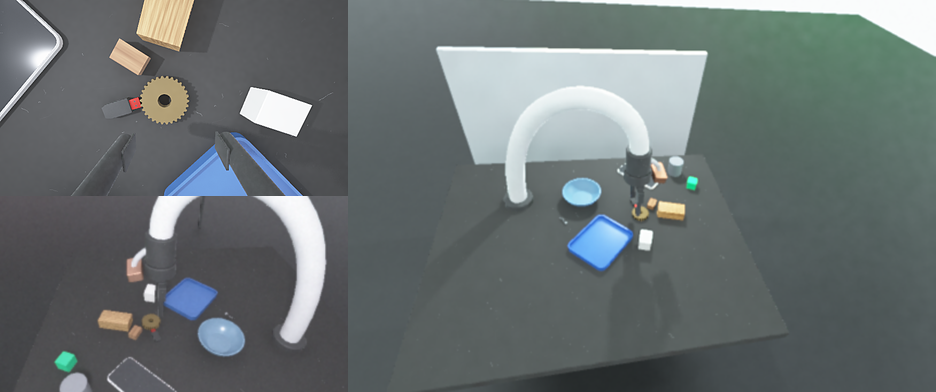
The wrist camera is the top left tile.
Question: can u tell if the block at (129, 57) is left or right of gripper
Reply in plain English.
Answer: Left for the block at (129, 57).

Question: What's the forward offset of the gear from the fingertips along the tool axis? Reply in plain English.
Answer: Around 49 millimetres to go.

Question: What three-part shift, in the hand's frame, reaches the USB stick? Reply in plain English.
Answer: Approximately 62 millimetres left, 15 millimetres up and 51 millimetres forward.

Question: how do i move the hand so it points straight at the gear, left/right and up/down
Reply in plain English.
Answer: That's 15 millimetres left and 13 millimetres up.

Question: fingertips to the block at (129, 57), forward component along the gripper's pointing direction only? Reply in plain English.
Answer: That'd be 46 millimetres.

